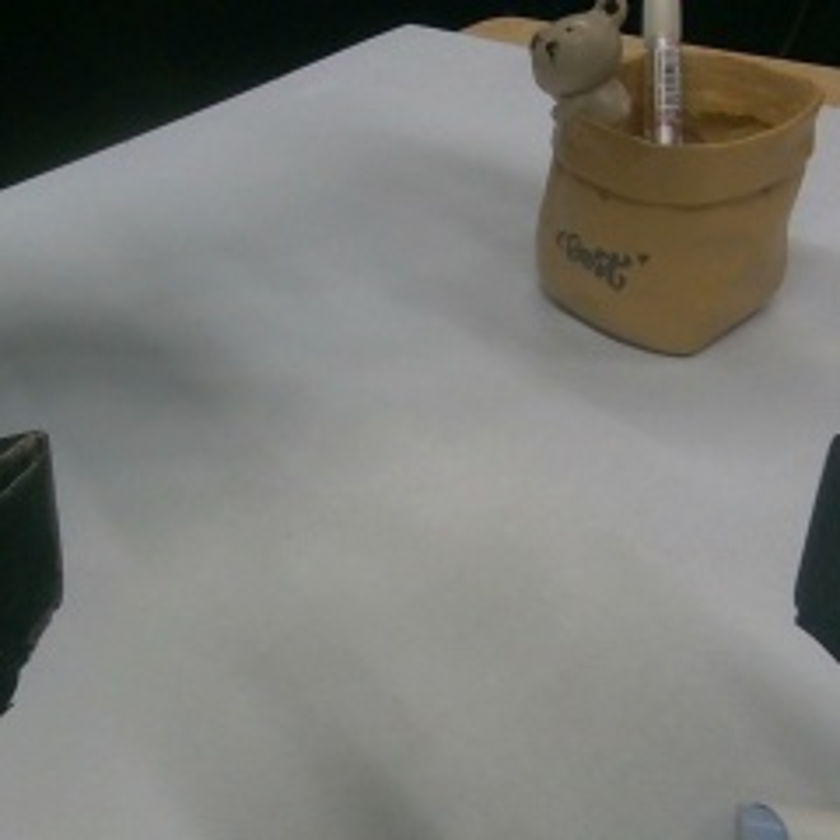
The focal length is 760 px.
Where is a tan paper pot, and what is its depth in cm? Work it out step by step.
Pixel: (663, 246)
Edge pixels: (639, 343), (703, 53)
Size in the image = √((703 - 639)² + (343 - 53)²) = 297 px
Actual size ≈ 10.1 cm
Depth = focal length · actual size / size in the image = 760 · 10.1 / 297 = 25.8 cm
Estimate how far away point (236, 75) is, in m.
0.98
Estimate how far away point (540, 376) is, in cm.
26.7
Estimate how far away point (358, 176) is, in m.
0.41
